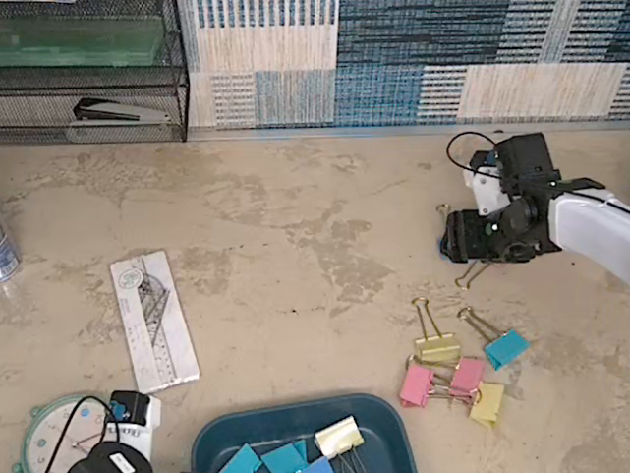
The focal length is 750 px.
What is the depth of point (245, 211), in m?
1.133
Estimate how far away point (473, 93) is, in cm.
122.4
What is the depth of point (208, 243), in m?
1.096
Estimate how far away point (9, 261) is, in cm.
104.3
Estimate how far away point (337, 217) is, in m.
1.122
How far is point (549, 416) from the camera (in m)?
0.919
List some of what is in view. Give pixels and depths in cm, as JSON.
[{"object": "packaged ruler card", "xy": [163, 355], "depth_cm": 97.2}, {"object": "green round alarm clock", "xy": [56, 431], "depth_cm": 89.1}, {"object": "black wire shelf rack", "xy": [40, 33], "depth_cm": 105.9}, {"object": "green tray on shelf", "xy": [117, 39], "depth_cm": 107.9}]
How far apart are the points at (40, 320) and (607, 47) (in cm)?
93.7
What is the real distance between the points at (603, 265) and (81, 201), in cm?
76.9
